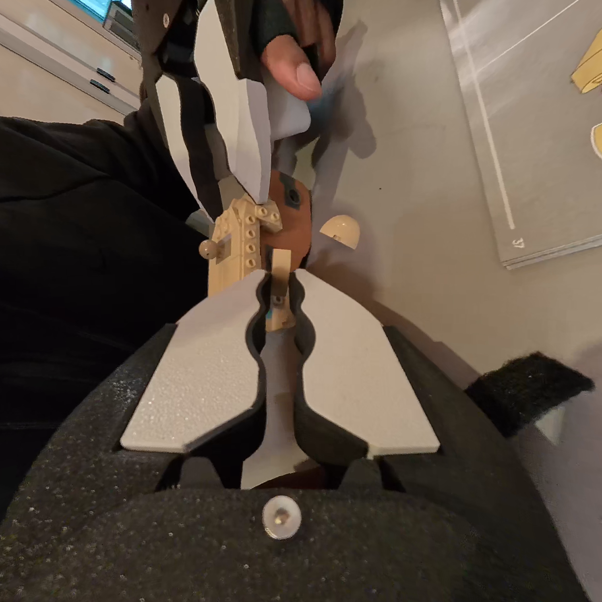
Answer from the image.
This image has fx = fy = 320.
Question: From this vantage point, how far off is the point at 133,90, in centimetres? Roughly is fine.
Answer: 294 centimetres

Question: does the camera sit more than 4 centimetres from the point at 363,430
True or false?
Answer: true

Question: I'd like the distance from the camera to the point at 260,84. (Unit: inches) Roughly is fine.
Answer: 6 inches

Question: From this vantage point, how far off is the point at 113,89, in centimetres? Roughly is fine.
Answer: 271 centimetres

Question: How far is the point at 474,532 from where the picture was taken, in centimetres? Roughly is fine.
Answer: 5 centimetres

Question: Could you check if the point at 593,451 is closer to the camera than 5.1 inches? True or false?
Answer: true

